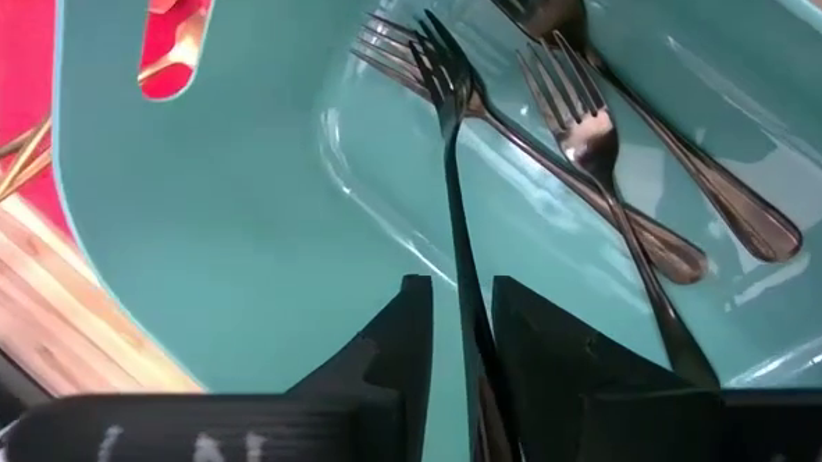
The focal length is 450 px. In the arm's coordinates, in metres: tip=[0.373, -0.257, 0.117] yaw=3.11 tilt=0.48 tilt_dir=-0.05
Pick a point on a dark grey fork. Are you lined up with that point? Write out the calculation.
Dark grey fork: pixel (572, 105)
Going straight down, the gripper lands at: (566, 188)
Gap right in the picture: about -0.001 m
Gap up in the picture: about 0.036 m
Picture right, in the arm's axes = (cos(yaw), sin(yaw)) = (cos(3.11), sin(3.11)) = (-1.000, 0.032)
Picture up, in the arm's axes = (-sin(yaw), cos(yaw)) = (-0.032, -1.000)
Move = gap right * picture right + gap up * picture up = -0.001 * (-1.000, 0.032) + 0.036 * (-0.032, -1.000) = (0.000, -0.036) m
Target = tip + move = (0.373, -0.257) + (0.000, -0.036) = (0.373, -0.293) m
Distance to move = sqrt(0.000^2 + (-0.036)^2) = 0.036 m
Lined up (within 0.02 m)? 0.036 >= 0.02, so no
